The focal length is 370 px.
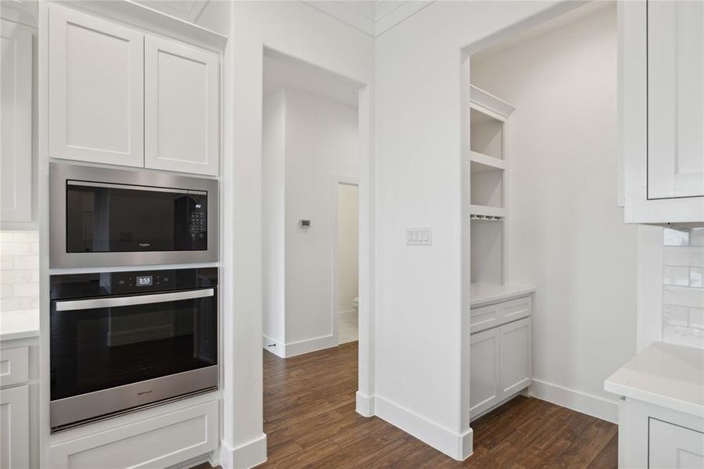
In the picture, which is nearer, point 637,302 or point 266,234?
point 637,302

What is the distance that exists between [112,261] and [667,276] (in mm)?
2512

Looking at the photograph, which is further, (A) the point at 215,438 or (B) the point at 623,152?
(A) the point at 215,438

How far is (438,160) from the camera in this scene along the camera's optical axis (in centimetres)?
234

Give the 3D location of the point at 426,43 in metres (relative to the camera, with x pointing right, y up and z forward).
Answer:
(0.49, 1.26, 2.43)

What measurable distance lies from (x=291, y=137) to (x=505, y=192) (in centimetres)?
233

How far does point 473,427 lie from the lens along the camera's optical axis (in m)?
2.56

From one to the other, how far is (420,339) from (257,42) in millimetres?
2100

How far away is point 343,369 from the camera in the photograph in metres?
3.67

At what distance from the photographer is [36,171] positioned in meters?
2.03

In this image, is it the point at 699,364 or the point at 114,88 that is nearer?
the point at 699,364

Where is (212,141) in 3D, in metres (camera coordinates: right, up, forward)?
(-0.80, 0.53, 2.10)

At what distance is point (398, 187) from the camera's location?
2.62 meters

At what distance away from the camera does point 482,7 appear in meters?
2.12

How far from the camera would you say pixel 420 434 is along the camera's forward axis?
94.5 inches

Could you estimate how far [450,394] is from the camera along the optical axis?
2.24 meters

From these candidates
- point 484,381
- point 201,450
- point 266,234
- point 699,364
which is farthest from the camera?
point 266,234

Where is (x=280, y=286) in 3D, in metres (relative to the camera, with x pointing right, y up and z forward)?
(-0.79, -0.57, 4.07)

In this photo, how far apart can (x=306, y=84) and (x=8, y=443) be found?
366 cm

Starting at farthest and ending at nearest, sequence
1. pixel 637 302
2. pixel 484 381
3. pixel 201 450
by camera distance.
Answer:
pixel 484 381, pixel 201 450, pixel 637 302

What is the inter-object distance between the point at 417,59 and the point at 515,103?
124 centimetres

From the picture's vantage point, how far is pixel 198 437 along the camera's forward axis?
2.05 metres

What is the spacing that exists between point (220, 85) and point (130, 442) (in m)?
1.96
